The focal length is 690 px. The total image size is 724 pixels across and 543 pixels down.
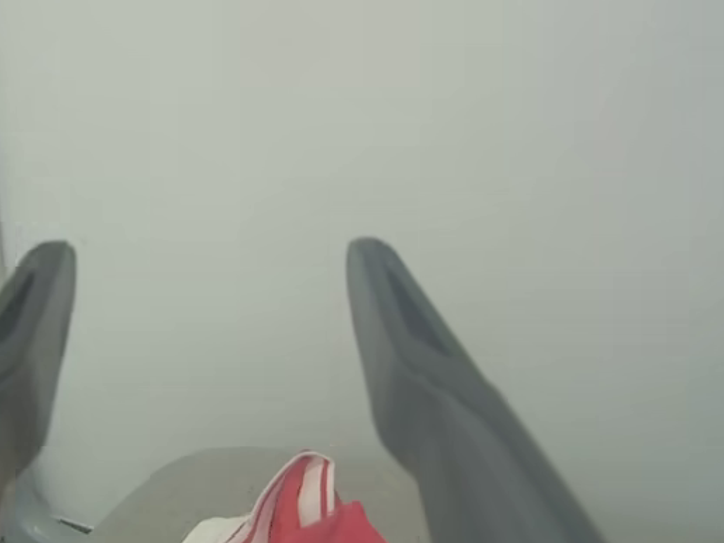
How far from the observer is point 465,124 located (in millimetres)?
594

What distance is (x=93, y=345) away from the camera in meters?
0.788

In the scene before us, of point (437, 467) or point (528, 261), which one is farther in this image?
point (528, 261)

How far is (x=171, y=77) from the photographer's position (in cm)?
65.1

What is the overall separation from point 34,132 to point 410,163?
0.426 m

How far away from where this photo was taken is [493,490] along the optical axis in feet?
0.231

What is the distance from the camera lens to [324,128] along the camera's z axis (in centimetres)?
62.7

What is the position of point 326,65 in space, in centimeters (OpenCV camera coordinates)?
(-3.2, -18.6, 60.8)

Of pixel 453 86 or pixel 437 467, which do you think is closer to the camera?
pixel 437 467

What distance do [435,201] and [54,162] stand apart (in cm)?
42.5

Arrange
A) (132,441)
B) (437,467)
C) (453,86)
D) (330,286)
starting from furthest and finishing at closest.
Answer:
(132,441)
(330,286)
(453,86)
(437,467)

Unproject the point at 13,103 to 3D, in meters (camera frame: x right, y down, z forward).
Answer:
(-0.394, -0.190, 0.710)

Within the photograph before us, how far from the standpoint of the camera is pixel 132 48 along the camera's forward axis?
25.63 inches

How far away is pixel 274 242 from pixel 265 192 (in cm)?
5.0

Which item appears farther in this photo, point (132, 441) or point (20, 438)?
point (132, 441)

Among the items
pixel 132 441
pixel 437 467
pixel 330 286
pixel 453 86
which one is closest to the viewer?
pixel 437 467

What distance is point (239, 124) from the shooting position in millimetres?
648

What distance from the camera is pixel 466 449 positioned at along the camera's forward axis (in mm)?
74

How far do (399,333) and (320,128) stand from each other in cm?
56.0

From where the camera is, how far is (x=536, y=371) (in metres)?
0.645

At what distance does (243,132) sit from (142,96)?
120mm

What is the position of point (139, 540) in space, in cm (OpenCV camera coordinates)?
(-14.5, 17.6, 44.1)

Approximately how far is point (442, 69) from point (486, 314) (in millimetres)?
219
